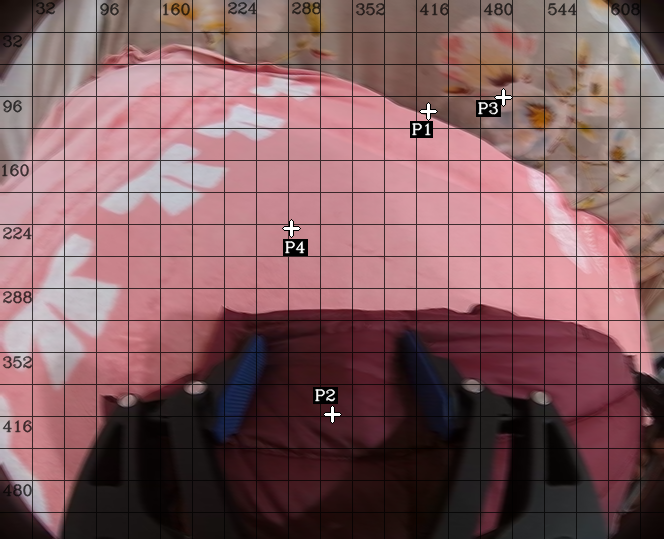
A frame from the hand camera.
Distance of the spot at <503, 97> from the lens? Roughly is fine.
Roughly 317mm
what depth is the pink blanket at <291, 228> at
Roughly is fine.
Roughly 179mm
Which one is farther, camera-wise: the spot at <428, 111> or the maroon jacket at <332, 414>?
The spot at <428, 111>
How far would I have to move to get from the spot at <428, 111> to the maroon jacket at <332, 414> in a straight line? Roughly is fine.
Roughly 525mm
